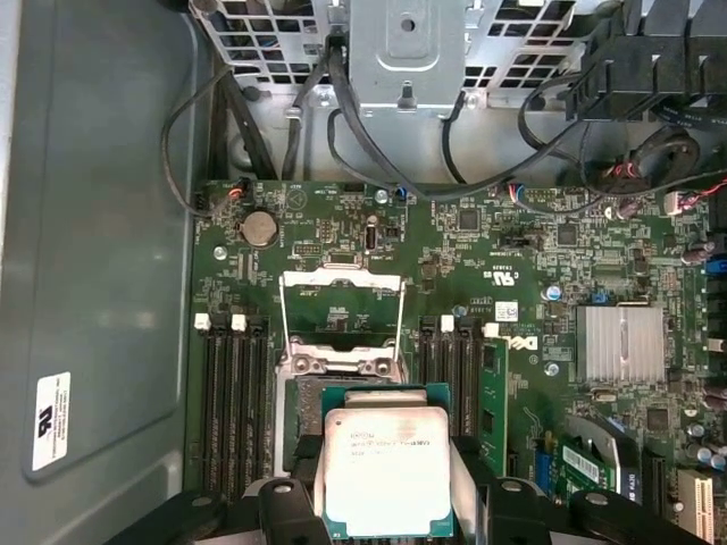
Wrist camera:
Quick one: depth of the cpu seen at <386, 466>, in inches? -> 6.0 inches.
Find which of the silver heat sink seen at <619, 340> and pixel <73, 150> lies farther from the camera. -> The silver heat sink seen at <619, 340>.
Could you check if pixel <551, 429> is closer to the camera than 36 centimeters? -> Yes.
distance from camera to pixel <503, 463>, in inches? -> 8.8 inches.
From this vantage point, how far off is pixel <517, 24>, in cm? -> 21.4 centimeters.
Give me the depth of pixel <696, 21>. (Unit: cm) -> 19.5 centimeters.
